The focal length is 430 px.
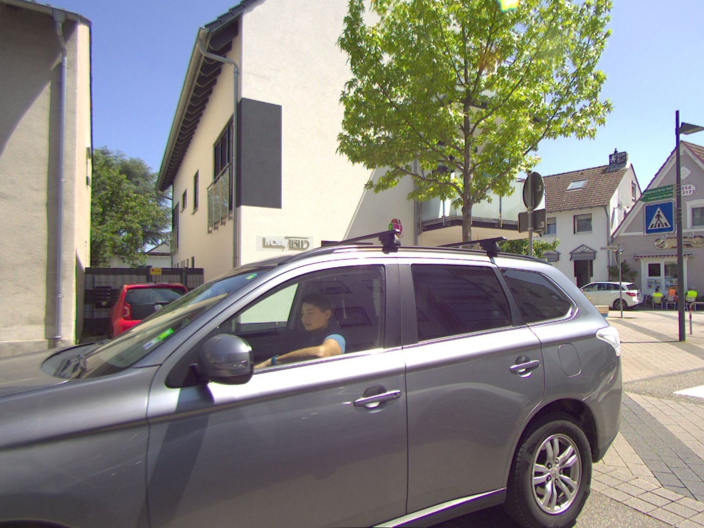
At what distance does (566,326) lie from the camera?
2.82 m

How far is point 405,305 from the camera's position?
2633 millimetres

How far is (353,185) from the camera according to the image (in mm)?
10883

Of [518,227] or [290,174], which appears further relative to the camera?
[290,174]

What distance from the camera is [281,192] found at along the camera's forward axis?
33.0 feet

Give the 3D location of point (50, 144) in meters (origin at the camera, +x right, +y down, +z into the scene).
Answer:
(-5.41, -2.07, 8.22)

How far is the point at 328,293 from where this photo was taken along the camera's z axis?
6.82ft

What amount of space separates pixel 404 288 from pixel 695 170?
94.7 ft

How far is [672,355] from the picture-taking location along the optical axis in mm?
7905

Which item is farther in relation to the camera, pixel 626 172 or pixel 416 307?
pixel 626 172

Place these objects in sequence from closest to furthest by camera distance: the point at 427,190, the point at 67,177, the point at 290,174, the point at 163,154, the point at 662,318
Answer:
the point at 427,190 → the point at 67,177 → the point at 290,174 → the point at 662,318 → the point at 163,154

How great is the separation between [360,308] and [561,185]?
3295 cm

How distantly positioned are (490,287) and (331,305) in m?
1.60

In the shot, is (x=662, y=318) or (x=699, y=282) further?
(x=699, y=282)

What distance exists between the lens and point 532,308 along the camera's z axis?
2738 mm

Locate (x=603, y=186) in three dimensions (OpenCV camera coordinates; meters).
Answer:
(16.75, -4.94, 27.86)

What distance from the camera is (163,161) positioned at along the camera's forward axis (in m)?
20.3

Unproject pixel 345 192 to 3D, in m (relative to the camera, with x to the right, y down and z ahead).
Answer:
(-0.16, -1.69, 10.77)

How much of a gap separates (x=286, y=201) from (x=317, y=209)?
75 centimetres

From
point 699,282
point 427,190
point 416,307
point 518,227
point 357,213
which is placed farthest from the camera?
point 699,282

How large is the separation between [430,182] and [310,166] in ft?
12.7

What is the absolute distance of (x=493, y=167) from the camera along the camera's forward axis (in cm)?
770

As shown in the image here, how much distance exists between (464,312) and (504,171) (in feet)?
10.8
